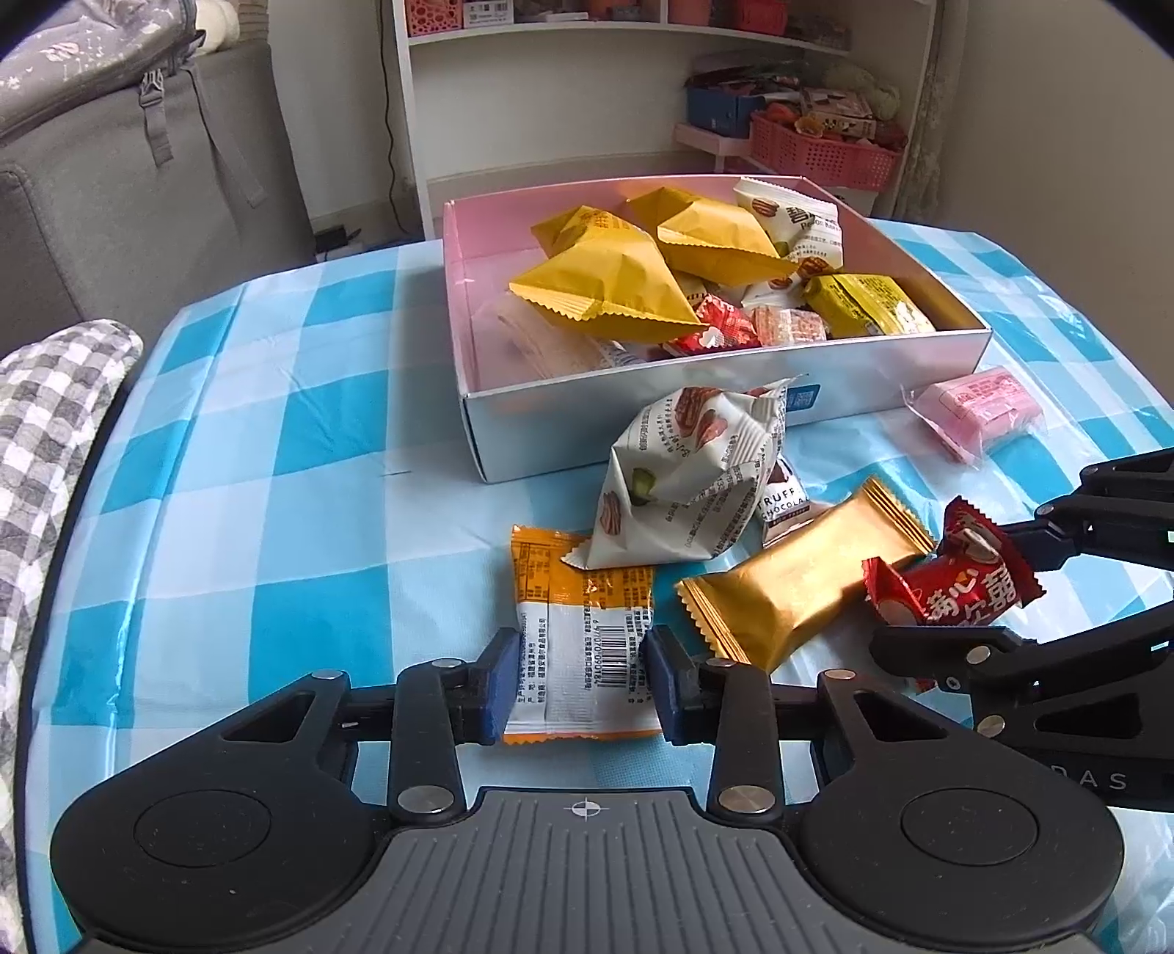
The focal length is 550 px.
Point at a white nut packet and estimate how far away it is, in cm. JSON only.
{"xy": [690, 478], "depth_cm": 15.8}
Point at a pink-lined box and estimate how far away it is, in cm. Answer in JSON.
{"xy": [563, 418], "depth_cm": 19.3}
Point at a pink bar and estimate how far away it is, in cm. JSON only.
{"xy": [976, 403], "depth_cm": 20.1}
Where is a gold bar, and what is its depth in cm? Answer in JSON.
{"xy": [800, 580], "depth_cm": 17.1}
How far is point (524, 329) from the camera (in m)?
0.264
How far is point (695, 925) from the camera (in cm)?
4.1
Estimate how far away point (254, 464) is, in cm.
21.6
